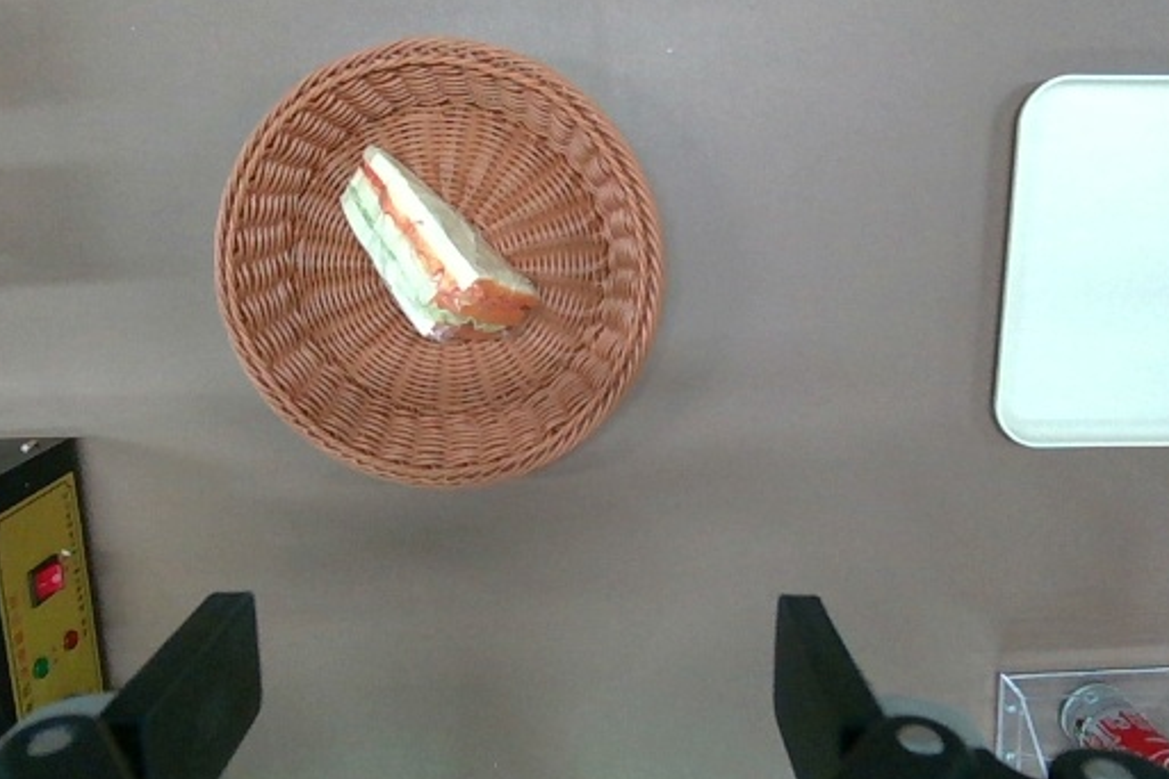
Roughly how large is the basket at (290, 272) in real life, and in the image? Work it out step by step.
True size ≈ 29.3 cm
Edge pixels: (215, 263), (664, 263)
Apparent size = 664 - 215 = 449 px
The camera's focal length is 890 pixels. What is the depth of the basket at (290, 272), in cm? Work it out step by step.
Depth = focal length * true size / apparent size = 890 * 29.3 / 449 = 58.1 cm
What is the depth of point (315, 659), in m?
0.684
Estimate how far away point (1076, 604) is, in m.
0.680
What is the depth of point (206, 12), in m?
0.599
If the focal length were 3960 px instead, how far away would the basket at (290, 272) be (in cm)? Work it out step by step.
Depth = focal length * true size / apparent size = 3960 * 29.3 / 449 = 258.4 cm
